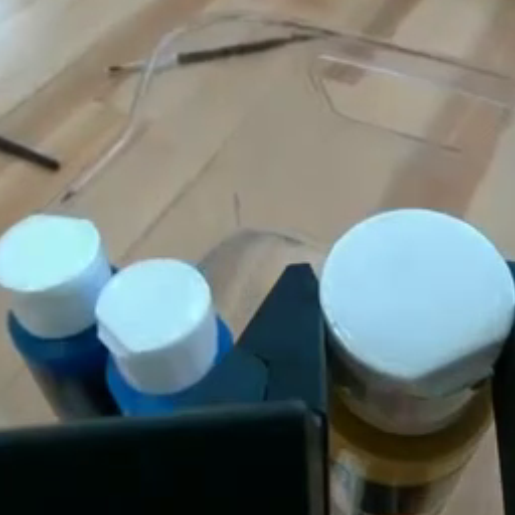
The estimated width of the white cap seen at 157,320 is 2.7 cm.
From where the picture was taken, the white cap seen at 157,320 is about 15.2 cm away.
